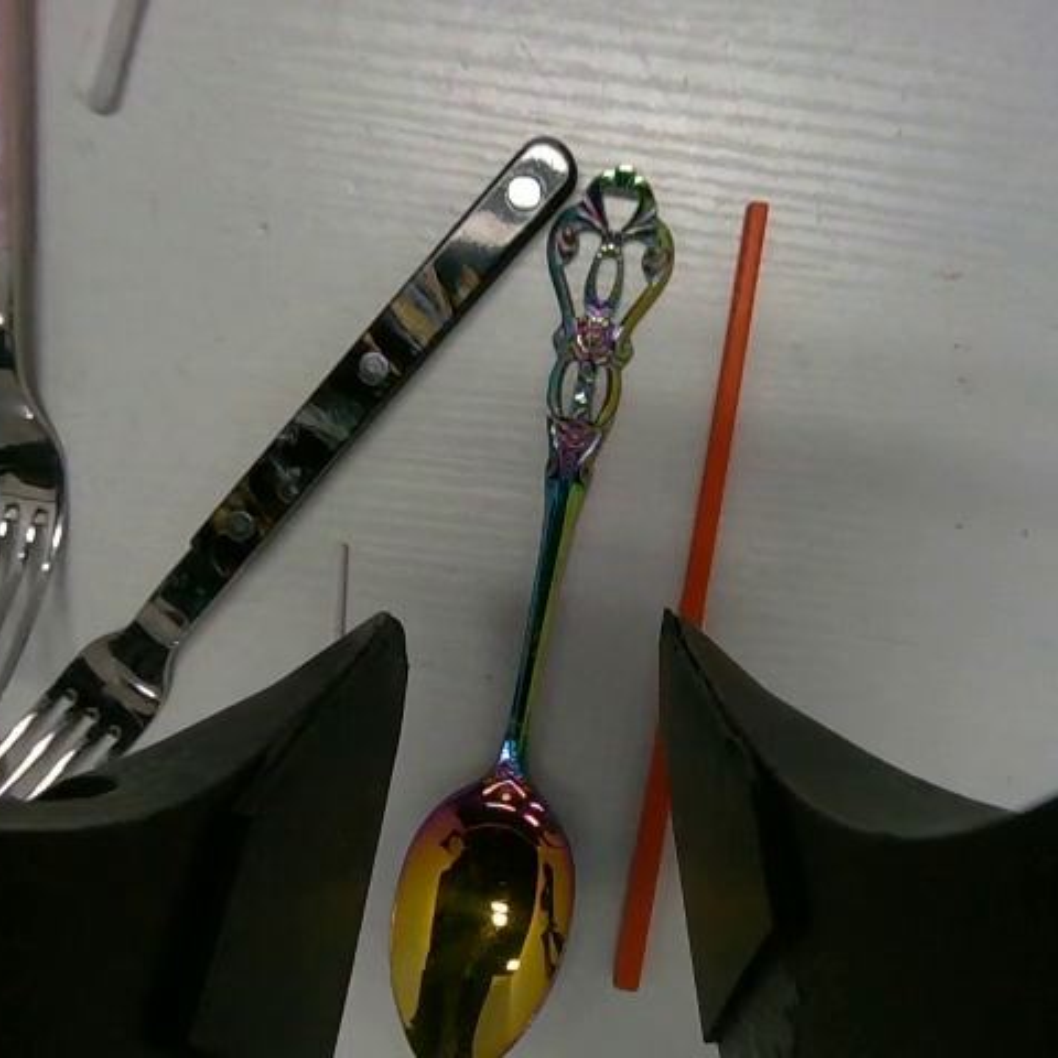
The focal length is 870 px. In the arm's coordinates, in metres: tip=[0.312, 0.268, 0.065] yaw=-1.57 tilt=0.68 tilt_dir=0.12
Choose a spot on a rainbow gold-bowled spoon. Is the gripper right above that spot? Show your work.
Rainbow gold-bowled spoon: at (486, 893)
Going straight down, the gripper lands at: (560, 574)
Error right in the picture ≈ -0.014 m
Error up in the picture ≈ -0.068 m
Picture right, in the arm's axes = (cos(yaw), sin(yaw)) = (cos(-1.57), sin(-1.57)) = (0.001, -1.000)
Picture up, in the arm's axes = (-sin(yaw), cos(yaw)) = (1.000, 0.001)
Move = error right * picture right + error up * picture up = -0.014 * (0.001, -1.000) + (-0.068) * (1.000, 0.001) = (-0.068, 0.014) m
Target = tip + move = (0.312, 0.268) + (-0.068, 0.014) = (0.244, 0.282) m
Distance to move = sqrt((-0.068)^2 + 0.014^2) = 0.069 m
Lined up (within 0.02 m)? 0.069 >= 0.02, so no
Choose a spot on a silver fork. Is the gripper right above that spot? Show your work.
Silver fork: at (9, 538)
Going straight down, the gripper lands at: (560, 574)
Error right in the picture ≈ -0.132 m
Error up in the picture ≈ 0.005 m
Picture right, in the arm's axes = (cos(yaw), sin(yaw)) = (cos(-1.57), sin(-1.57)) = (0.001, -1.000)
Picture up, in the arm's axes = (-sin(yaw), cos(yaw)) = (1.000, 0.001)
Move = error right * picture right + error up * picture up = -0.132 * (0.001, -1.000) + 0.005 * (1.000, 0.001) = (0.005, 0.132) m
Target = tip + move = (0.312, 0.268) + (0.005, 0.132) = (0.317, 0.400) m
Distance to move = sqrt(0.005^2 + 0.132^2) = 0.132 m
Lined up (within 0.02 m)? 0.132 >= 0.02, so no
